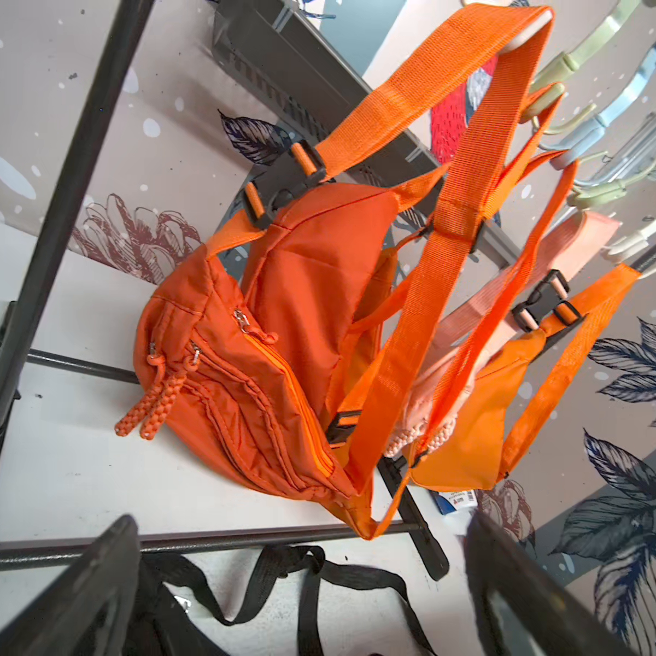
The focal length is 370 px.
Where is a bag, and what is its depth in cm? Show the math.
Location: (252, 356)
Opposite edges: (238, 482), (434, 31)
Apparent span = √((434 − 238)² + (482 − 31)²) = 492 px
Physical span ≈ 39.4 cm
Depth = focal length × physical span ÷ apparent span = 370 × 39.4 ÷ 492 = 29.6 cm
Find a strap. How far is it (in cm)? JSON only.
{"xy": [482, 28], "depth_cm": 23.7}
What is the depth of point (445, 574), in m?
0.548
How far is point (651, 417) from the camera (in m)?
0.618
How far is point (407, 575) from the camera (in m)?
0.519
